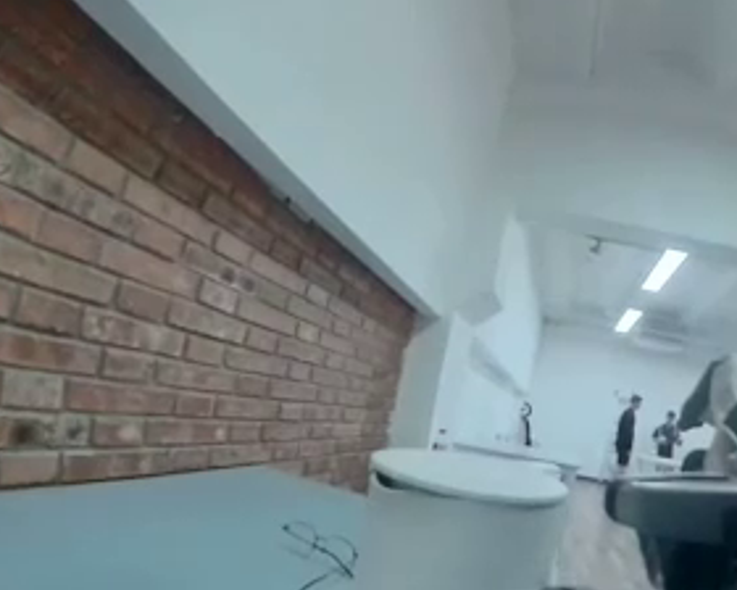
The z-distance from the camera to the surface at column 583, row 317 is 4.26 m.
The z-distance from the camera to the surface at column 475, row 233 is 1.98 m.
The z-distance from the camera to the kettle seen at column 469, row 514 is 0.18 m.
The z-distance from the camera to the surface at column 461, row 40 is 1.55 m.
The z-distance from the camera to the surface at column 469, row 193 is 1.98 m.
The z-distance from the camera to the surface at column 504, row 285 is 2.07 m.
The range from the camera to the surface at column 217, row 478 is 0.88 m.
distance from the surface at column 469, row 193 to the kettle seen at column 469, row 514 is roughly 1.96 m
